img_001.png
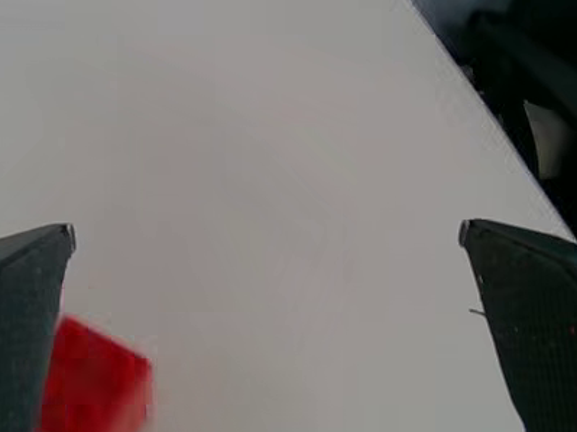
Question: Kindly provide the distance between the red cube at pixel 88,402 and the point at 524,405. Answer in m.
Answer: approximately 0.105 m

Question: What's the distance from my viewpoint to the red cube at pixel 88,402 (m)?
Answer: approximately 0.144 m

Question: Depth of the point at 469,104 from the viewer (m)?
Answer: approximately 0.334 m

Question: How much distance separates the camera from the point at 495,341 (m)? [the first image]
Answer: approximately 0.096 m

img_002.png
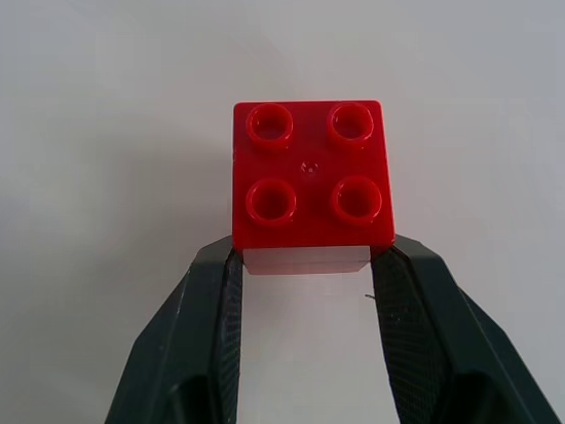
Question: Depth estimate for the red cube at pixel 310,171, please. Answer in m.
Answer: approximately 0.085 m

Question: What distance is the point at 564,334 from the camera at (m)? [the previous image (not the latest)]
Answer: approximately 0.077 m

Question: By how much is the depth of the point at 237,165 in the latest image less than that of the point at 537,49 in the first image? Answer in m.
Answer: 0.717 m

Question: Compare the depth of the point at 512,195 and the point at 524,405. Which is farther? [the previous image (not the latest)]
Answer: the point at 512,195

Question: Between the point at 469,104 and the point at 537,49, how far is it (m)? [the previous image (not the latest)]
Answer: approximately 0.552 m

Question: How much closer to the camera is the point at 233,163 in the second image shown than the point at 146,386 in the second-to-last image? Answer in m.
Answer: 0.070 m

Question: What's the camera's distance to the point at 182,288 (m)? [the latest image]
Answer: approximately 0.071 m

